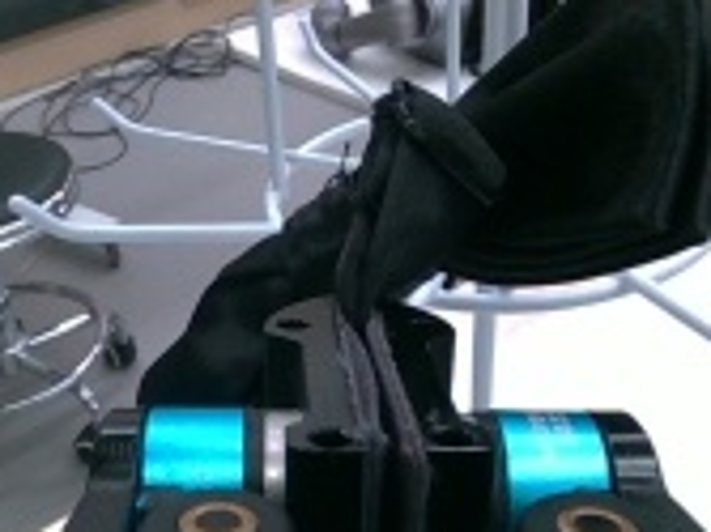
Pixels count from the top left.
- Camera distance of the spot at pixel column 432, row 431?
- 87 mm
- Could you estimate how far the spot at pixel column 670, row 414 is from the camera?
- 445 mm
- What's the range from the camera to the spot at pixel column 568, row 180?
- 135 mm
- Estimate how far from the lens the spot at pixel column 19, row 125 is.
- 2335 mm
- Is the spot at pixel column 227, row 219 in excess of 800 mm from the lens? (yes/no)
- yes
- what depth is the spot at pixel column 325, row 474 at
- 82 mm
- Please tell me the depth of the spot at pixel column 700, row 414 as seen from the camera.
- 445 mm
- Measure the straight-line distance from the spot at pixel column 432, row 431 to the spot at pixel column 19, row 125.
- 2443 mm
